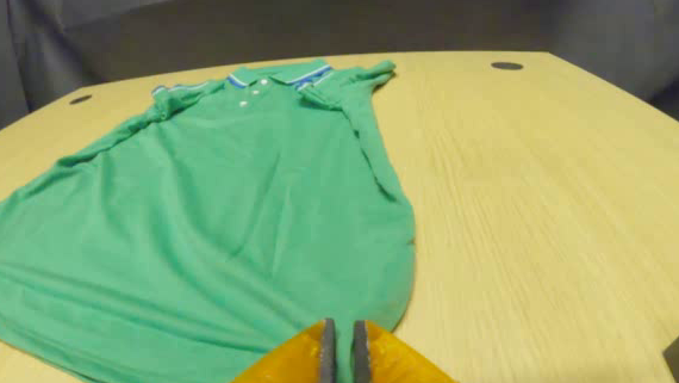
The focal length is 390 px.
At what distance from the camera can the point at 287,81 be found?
524 mm

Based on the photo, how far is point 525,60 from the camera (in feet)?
1.922

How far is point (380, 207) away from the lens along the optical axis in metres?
0.259

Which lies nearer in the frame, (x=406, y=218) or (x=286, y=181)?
(x=406, y=218)

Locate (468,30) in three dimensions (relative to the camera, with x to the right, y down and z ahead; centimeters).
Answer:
(24.3, -34.0, 62.9)

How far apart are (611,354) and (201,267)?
0.754 feet

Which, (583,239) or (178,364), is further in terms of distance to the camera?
(583,239)

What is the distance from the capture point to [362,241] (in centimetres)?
23.1

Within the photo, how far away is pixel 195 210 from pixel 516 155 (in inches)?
10.39

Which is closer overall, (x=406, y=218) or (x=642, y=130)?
(x=406, y=218)

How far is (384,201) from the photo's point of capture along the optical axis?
26.4 centimetres

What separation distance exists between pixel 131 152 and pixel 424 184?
31.5 cm

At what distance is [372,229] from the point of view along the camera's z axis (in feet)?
0.786

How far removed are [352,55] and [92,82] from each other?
0.674 metres

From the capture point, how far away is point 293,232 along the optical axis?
0.809ft

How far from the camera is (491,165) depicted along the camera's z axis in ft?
0.954

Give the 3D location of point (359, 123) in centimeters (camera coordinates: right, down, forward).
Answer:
(1.9, -7.6, 37.2)

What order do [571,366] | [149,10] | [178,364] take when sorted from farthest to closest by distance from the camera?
[149,10], [178,364], [571,366]

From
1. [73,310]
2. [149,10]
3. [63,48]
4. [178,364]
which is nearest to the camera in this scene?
[178,364]

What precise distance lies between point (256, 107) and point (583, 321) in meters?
0.421

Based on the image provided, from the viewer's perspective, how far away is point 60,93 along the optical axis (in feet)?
2.662

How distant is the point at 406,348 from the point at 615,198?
217 mm

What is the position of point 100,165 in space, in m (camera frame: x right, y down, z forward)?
(-0.257, -0.027, 0.352)
